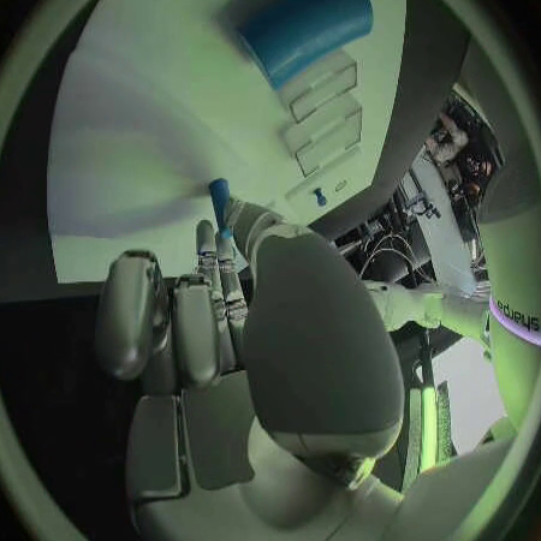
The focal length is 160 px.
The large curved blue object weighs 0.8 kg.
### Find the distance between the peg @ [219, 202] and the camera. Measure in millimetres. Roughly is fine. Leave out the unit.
117

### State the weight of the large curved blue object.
The large curved blue object weighs 0.8 kg.

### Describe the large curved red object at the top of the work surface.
It's blue, not red.

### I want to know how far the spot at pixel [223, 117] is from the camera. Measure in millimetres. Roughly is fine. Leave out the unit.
87

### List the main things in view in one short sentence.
In view are a grey robotic hand, a pale work surface, a large curved blue object, clear holders, small blue parts, and cluttered equipment in the background.

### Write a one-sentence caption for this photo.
A robotic hand reaches over a pale work surface, holding a small blue part.

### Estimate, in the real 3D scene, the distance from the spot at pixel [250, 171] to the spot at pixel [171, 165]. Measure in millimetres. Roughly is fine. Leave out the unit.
73

